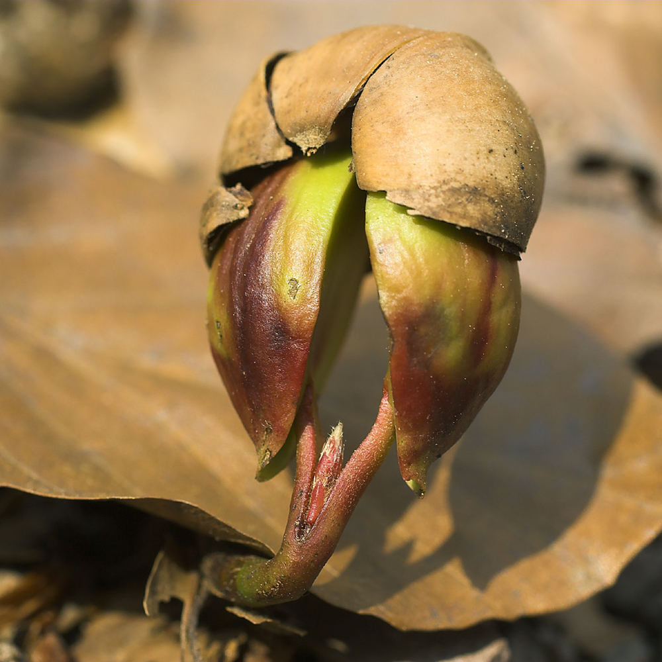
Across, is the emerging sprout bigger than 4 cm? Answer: No
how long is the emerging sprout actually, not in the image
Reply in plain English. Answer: The actual length of the emerging sprout is close to 3.1 cm.
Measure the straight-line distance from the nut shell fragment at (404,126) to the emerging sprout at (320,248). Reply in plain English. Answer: The nut shell fragment at (404,126) and the emerging sprout at (320,248) sit about 0.8 cm from each other.
